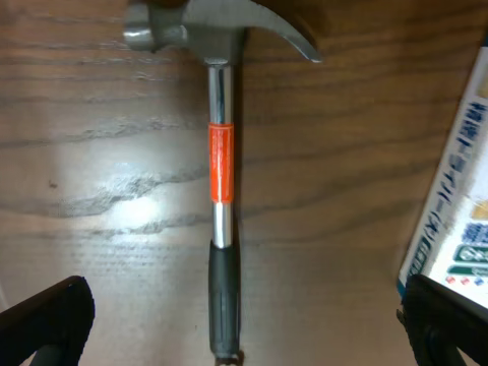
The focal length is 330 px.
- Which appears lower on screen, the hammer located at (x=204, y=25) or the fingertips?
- The fingertips
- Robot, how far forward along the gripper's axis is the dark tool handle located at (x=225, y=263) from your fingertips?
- ~5.8 cm
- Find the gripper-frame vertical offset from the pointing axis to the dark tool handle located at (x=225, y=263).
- Down by 3.2 cm
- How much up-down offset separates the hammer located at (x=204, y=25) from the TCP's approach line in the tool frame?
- Up by 7.3 cm
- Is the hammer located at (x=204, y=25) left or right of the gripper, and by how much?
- Left by 1.2 cm
